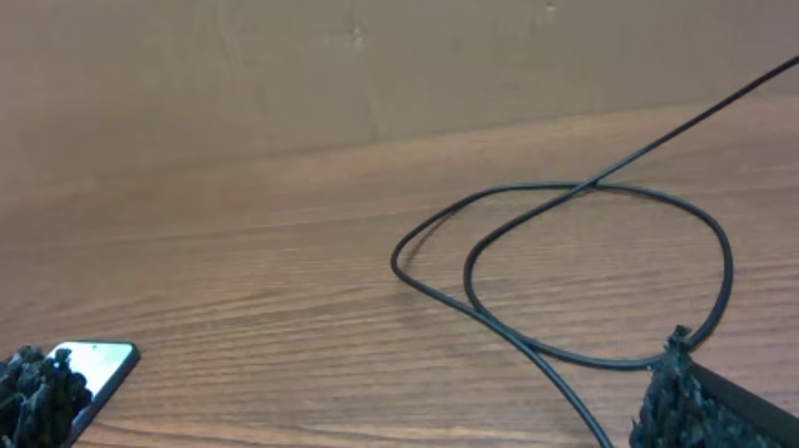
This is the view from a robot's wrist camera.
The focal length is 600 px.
1. Left or right: where is the phone at (101, 359) relative to the jaws?
Left
2. How far does the TCP still need to travel forward to reach the level of the phone at (101, 359), in mm?
Roughly 243 millimeters
